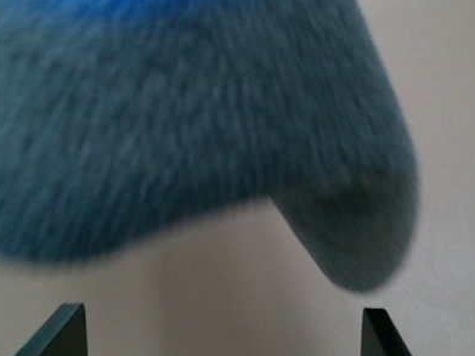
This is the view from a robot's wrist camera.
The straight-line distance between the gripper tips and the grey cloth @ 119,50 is 101 mm.
